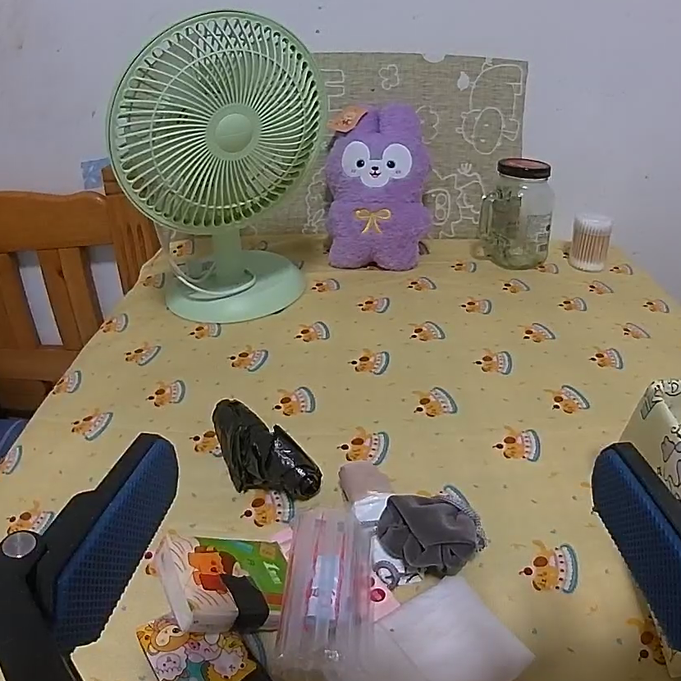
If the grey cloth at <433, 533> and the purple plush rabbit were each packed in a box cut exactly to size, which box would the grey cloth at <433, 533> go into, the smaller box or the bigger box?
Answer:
The smaller box.
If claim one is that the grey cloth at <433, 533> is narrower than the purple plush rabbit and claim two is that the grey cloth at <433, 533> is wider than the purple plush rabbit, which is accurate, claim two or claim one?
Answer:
Claim one.
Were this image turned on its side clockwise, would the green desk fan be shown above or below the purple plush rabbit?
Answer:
Above.
